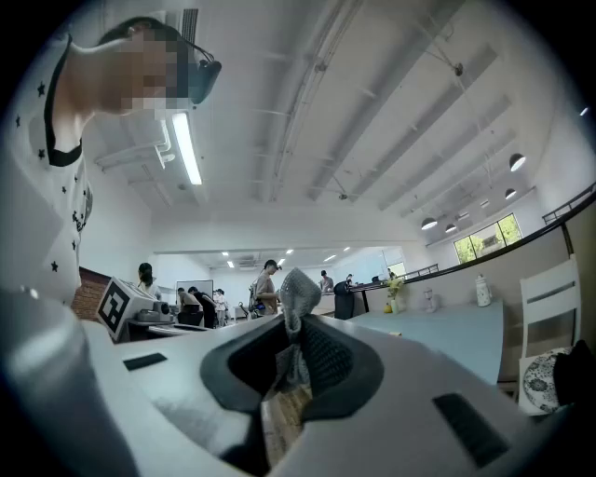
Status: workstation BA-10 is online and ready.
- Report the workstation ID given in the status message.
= The workstation ID is BA-10.
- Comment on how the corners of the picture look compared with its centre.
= The corners are black, while the centre is clearly lit.
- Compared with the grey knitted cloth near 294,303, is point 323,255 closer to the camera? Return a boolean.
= false
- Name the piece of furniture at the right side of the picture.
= A white chair
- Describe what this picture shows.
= A fisheye view of a large white room shows a gripper holding a piece of grey fabric, with a person close by on the left and several other people in the background.
